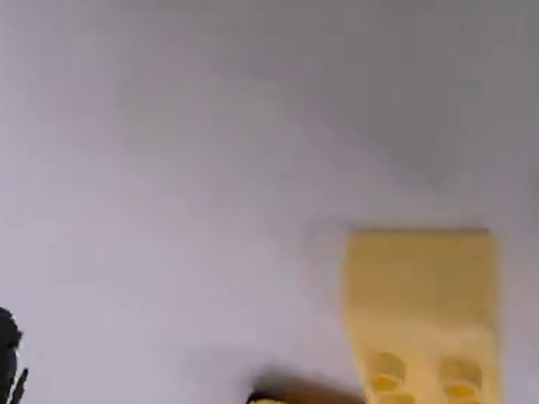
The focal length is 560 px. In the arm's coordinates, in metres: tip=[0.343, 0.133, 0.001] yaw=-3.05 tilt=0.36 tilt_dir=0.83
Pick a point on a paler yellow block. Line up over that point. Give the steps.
Paler yellow block: at (421, 288)
Spot straight below the gripper: (332, 174)
Offset right in the image ≈ 0.023 m
Offset up in the image ≈ -0.015 m
Image right, in the arm's axes = (cos(yaw), sin(yaw)) = (cos(-3.05), sin(-3.05)) = (-0.996, -0.091)
Image up, in the arm's axes = (-sin(yaw), cos(yaw)) = (0.091, -0.996)
Move = offset right × image right + offset up × image up = 0.023 × (-0.996, -0.091) + (-0.015) × (0.091, -0.996) = (-0.024, 0.013) m
Target = tip + move = (0.343, 0.133) + (-0.024, 0.013) = (0.319, 0.146) m
Length of the move = √((-0.024)² + 0.013²) = 0.027 m
Lined up to begin with (within 0.02 m)? 0.027 ≥ 0.02, so no
